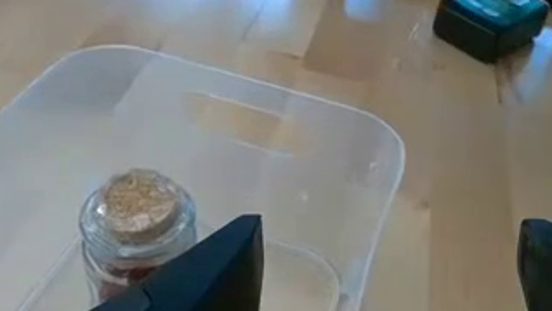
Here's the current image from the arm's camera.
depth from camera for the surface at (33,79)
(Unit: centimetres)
About 34.5 centimetres.

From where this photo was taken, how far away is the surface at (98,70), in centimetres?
About 36.0 centimetres.

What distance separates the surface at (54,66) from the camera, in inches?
About 14.0 inches.

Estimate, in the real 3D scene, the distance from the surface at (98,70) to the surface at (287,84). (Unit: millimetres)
About 119 millimetres.

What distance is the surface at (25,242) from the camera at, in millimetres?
About 258 millimetres.

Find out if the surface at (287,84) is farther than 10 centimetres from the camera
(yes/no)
Yes.

